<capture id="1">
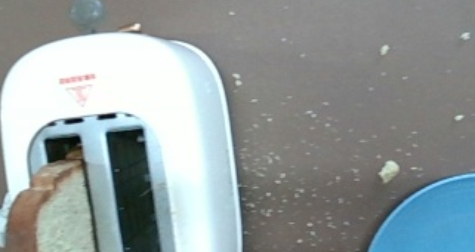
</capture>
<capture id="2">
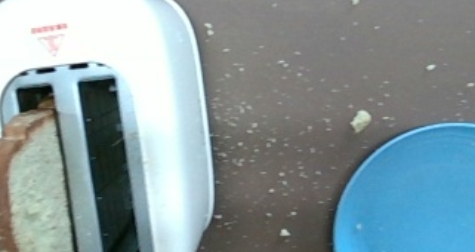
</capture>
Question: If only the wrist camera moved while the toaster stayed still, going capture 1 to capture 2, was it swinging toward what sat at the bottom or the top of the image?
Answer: the bottom

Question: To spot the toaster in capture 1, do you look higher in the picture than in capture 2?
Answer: no

